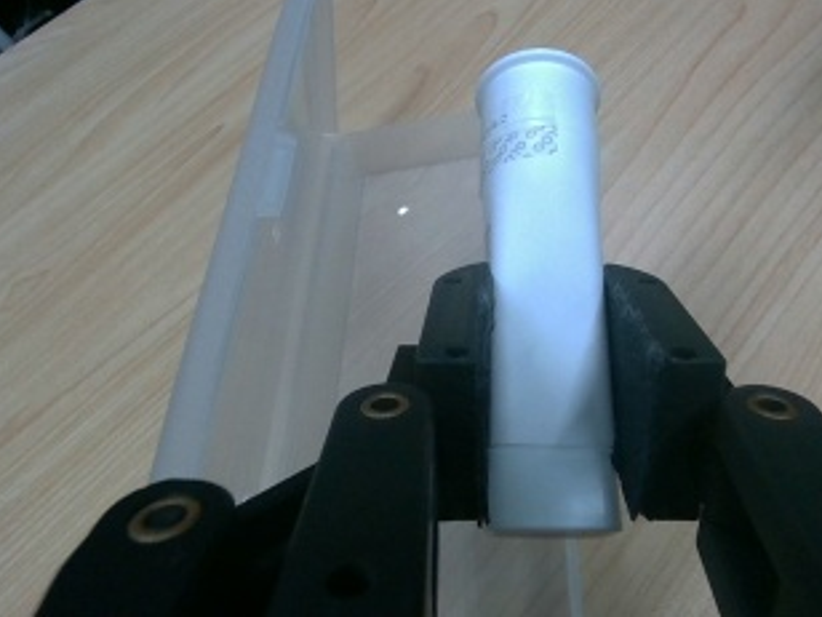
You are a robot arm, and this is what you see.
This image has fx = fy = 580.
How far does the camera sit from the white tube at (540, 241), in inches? Depth: 4 in.
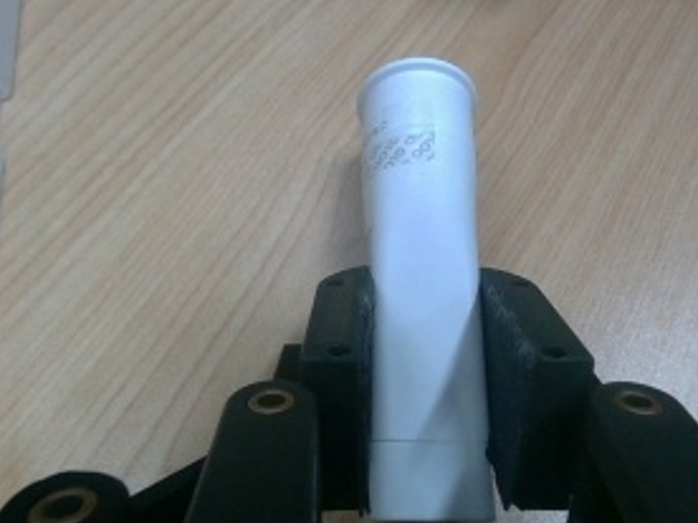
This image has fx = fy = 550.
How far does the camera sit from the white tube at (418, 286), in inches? Depth: 4 in.
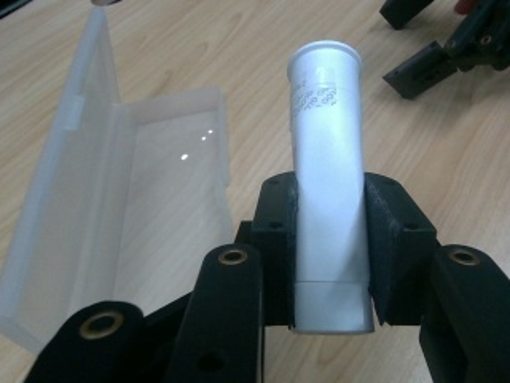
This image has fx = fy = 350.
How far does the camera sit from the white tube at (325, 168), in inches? Depth: 4 in.
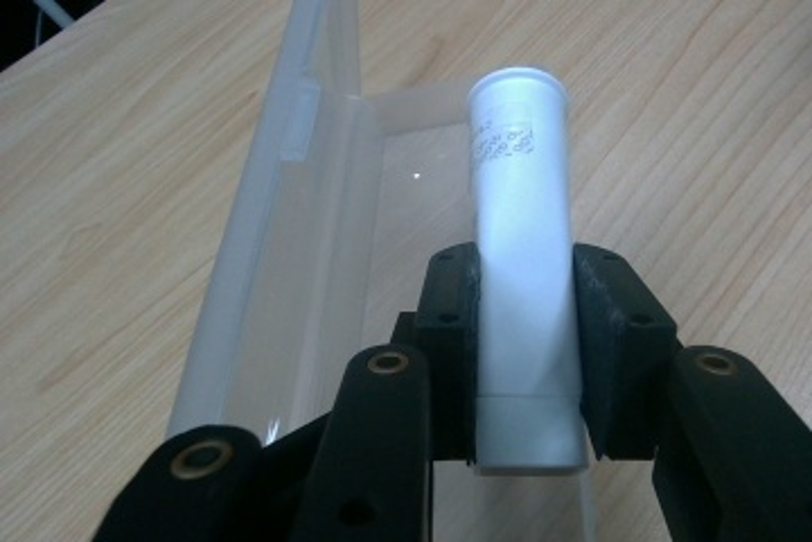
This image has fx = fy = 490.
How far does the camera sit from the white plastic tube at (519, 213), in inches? Depth: 4 in.
